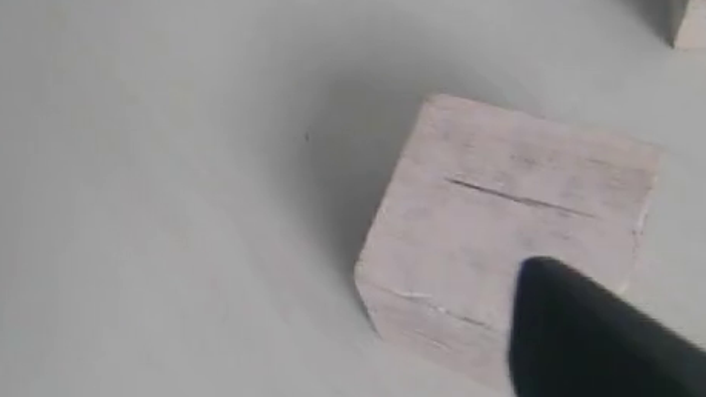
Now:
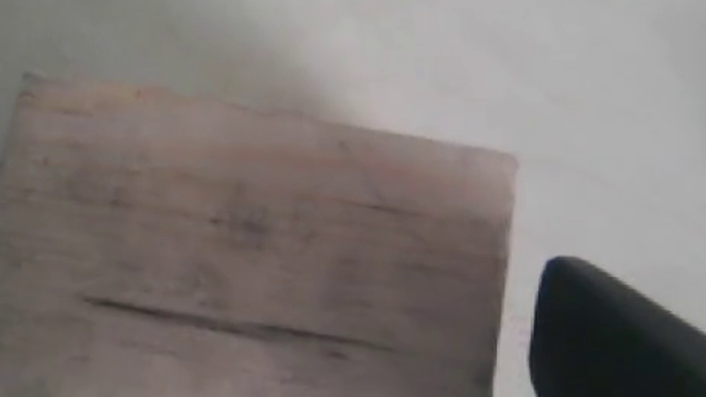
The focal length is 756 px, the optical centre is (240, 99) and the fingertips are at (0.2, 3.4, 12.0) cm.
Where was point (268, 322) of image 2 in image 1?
[533, 198]
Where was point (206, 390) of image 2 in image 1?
[500, 220]
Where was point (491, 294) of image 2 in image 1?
[642, 200]
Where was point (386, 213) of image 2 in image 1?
[595, 162]
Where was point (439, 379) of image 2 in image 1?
[614, 230]
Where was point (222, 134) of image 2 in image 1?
[519, 123]
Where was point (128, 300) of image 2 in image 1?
[467, 182]
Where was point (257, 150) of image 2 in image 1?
[535, 131]
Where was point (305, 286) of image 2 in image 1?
[552, 187]
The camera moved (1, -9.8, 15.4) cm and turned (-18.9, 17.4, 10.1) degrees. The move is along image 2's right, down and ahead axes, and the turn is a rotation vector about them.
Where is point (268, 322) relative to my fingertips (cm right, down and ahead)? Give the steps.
In image 1: (533, 198)
Lens distortion: small
With the camera's turn undone = (533, 198) rotated by (18.9, -17.4, -10.1) degrees = (283, -84)
Shift in y = -84 - 322 = -406 px
Pixels from centre = -84 - 99 = -183 px
Depth = (focal length * move down - pixels from centre * move ahead) / shift = (756 * (-9.8) - (-183) * 15.4) / (-406) = (-7408.8 - (-2818.2)) / (-406) = -4590.6 / (-406) = 11.3 cm
Right of the camera = (x - centre x) * depth / focal length = (268 - 240) * 11.3 / 756 = 0.4 cm
Down from the camera = (y - centre y) * depth / focal length = (322 - 99) * 11.3 / 756 = 3.3 cm
From the fingertips = (right, down, depth) - fingertips = (0.4, 3.3, 11.3) - (0.2, 3.4, 12.0) = (0.2, -0.1, -0.7) cm
Between the fingers? yes
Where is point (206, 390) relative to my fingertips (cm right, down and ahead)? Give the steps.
In image 1: (500, 220)
Lens distortion: small
With the camera's turn undone = (500, 220) rotated by (18.9, -17.4, -10.1) degrees = (256, -58)
Shift in y = -58 - 390 = -448 px
Pixels from centre = -58 - 99 = -157 px
Depth = (focal length * move down - pixels from centre * move ahead) / shift = (756 * (-9.8) - (-157) * 15.4) / (-448) = (-7408.8 - (-2417.8)) / (-448) = -4991 / (-448) = 11.1 cm
Right of the camera = (x - centre x) * depth / focal length = (206 - 240) * 11.1 / 756 = -0.5 cm
Down from the camera = (y - centre y) * depth / focal length = (390 - 99) * 11.1 / 756 = 4.3 cm
From the fingertips = (right, down, depth) - fingertips = (-0.5, 4.3, 11.1) - (0.2, 3.4, 12.0) = (-0.7, 0.9, -0.9) cm
Between the fingers? yes
